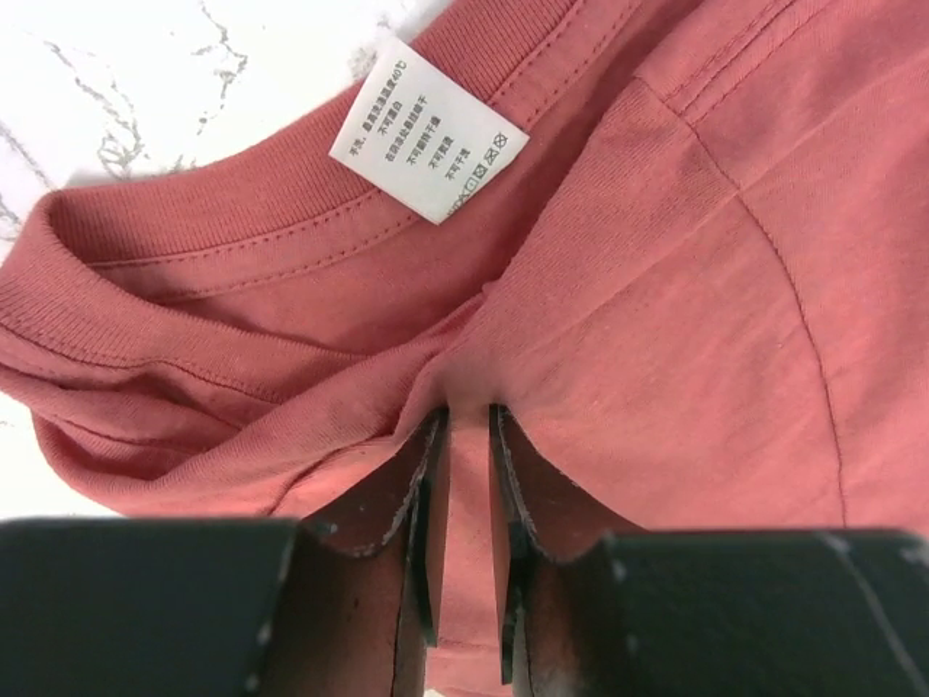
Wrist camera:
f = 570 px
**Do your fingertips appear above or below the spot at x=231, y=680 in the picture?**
above

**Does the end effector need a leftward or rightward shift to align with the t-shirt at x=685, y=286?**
right

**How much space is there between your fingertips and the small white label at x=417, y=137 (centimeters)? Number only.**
7.1

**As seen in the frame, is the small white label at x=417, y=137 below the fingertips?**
no

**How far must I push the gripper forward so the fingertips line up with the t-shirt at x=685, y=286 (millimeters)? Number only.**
24

